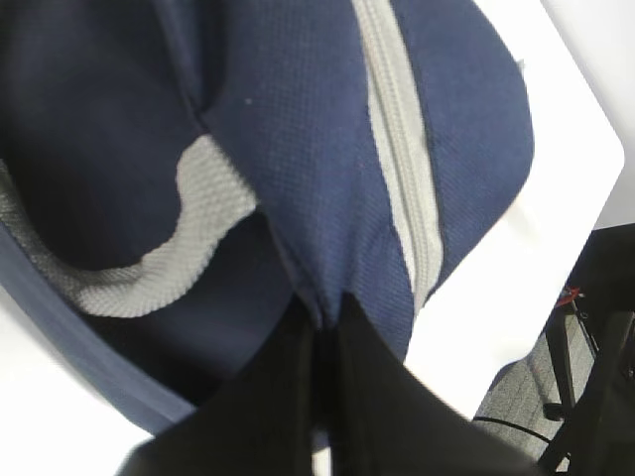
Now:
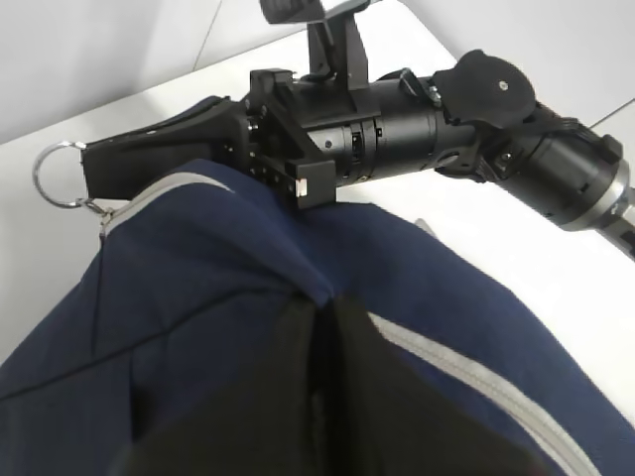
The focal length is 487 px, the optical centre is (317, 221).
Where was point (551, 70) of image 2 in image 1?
out of view
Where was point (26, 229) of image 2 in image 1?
out of view
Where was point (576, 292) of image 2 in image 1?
[537, 123]
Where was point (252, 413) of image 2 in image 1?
on the gripper
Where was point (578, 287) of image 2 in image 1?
[541, 119]
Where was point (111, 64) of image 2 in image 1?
out of view
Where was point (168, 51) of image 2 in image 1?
out of view
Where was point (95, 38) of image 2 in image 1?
out of view
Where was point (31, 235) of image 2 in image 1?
out of view
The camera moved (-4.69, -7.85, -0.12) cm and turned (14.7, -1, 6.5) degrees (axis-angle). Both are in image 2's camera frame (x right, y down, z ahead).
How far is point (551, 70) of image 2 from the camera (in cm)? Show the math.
Match in image 1: out of view, so can't triangulate
Estimated depth ≈ 66.3 cm
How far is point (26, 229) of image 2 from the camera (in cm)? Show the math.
Match in image 1: out of view, so can't triangulate
Estimated depth ≈ 33.9 cm
